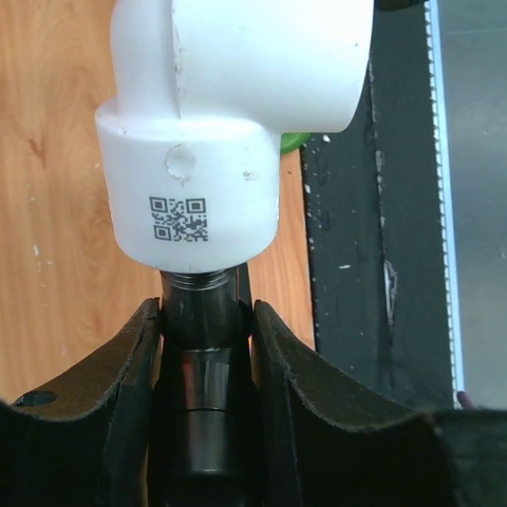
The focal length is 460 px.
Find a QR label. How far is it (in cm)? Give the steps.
Position in the image: (180, 213)
Endpoints: (154, 219), (206, 219)
Size in the image = 206 - 154 = 52 px
Actual size: about 1.0 cm
Distance from the camera = focal length * actual size / size in the image = 460 * 1.0 / 52 = 8.8 cm
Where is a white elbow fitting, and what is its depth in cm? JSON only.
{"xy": [239, 71], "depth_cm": 7.4}
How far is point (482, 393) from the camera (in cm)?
39.7
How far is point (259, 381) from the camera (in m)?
0.113
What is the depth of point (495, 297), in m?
0.397
